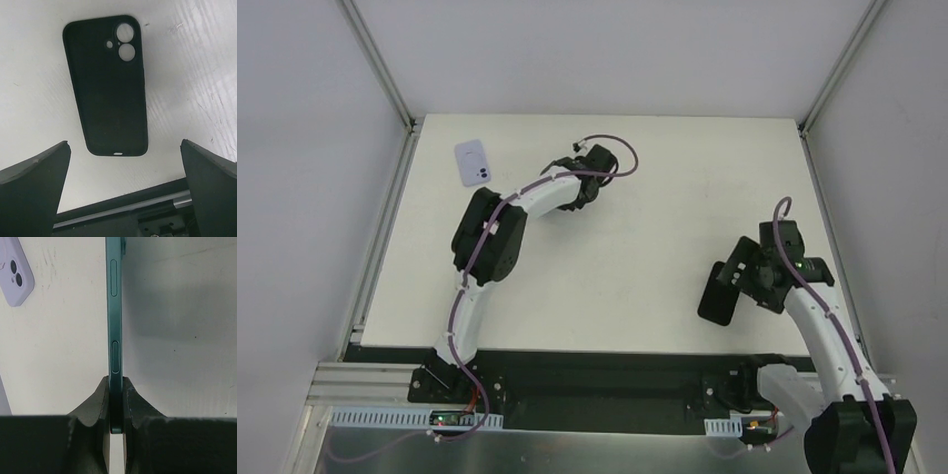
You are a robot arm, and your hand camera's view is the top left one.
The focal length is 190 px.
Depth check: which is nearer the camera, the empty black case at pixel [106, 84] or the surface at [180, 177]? The empty black case at pixel [106, 84]
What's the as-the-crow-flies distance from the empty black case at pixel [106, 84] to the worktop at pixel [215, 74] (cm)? ~10.8 centimeters
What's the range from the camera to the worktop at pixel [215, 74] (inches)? ~7.2 inches
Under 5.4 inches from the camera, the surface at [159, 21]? No
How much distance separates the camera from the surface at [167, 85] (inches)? ~7.7 inches
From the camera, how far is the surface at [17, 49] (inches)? ~8.3 inches
